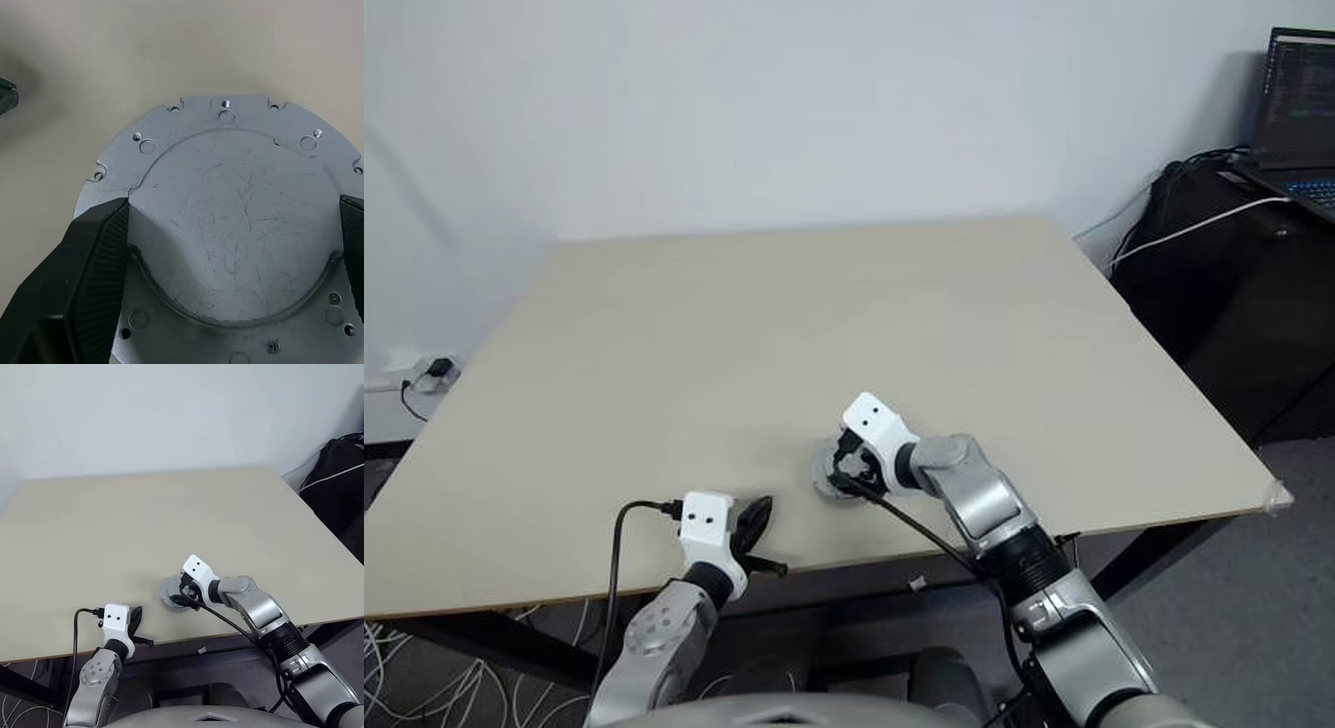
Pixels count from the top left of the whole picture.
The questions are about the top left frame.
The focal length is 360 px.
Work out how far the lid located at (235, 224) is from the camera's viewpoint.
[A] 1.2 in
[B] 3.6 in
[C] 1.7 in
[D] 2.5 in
B
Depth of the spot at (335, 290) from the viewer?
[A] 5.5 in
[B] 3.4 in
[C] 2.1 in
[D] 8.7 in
B
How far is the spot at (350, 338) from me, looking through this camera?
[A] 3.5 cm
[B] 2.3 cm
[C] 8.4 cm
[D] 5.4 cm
C
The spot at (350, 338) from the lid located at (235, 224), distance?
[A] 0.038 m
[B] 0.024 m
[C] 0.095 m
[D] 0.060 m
A
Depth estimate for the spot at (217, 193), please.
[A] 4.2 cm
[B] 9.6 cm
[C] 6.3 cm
B
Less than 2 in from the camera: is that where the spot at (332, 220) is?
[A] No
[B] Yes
A
